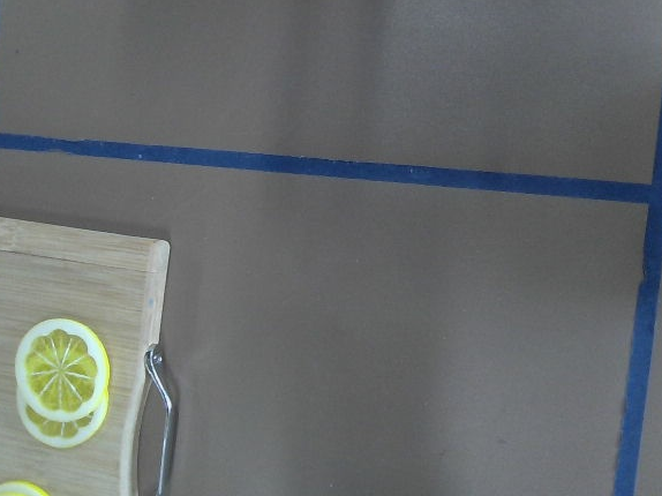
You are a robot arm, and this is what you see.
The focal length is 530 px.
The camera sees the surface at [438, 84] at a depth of 29.1 cm.
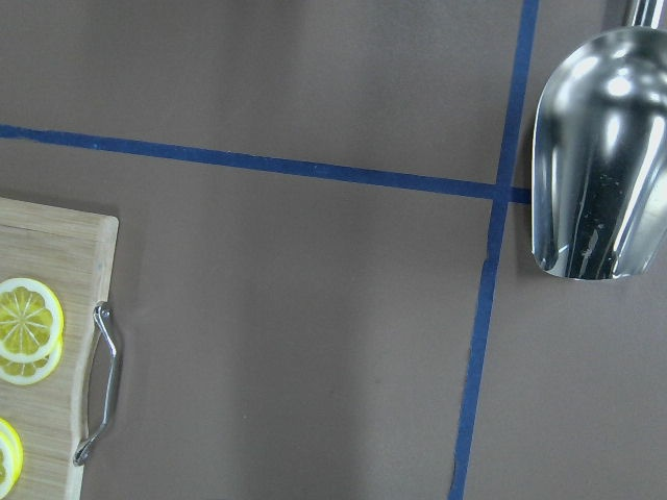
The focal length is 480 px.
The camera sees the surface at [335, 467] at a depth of 33.6 cm.
